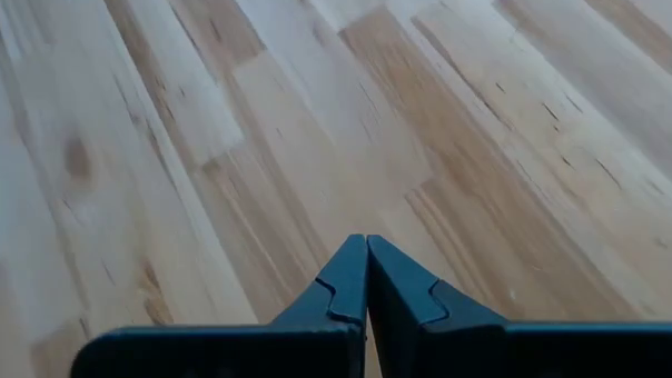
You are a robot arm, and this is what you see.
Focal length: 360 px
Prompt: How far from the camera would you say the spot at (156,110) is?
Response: 249 millimeters

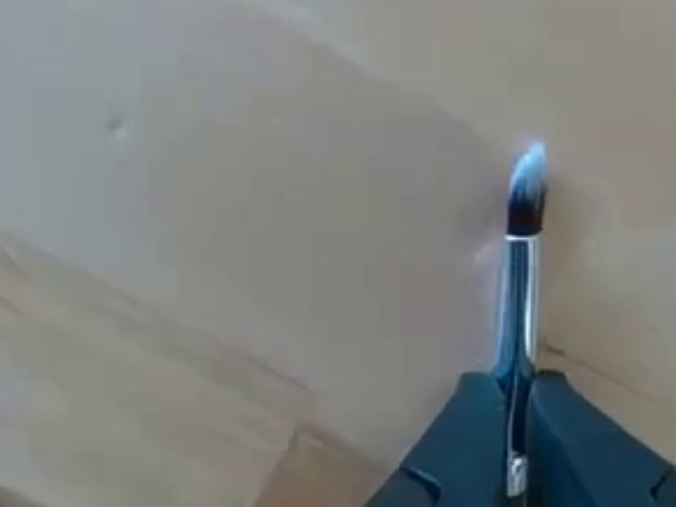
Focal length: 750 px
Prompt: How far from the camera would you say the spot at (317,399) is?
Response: 95 millimeters

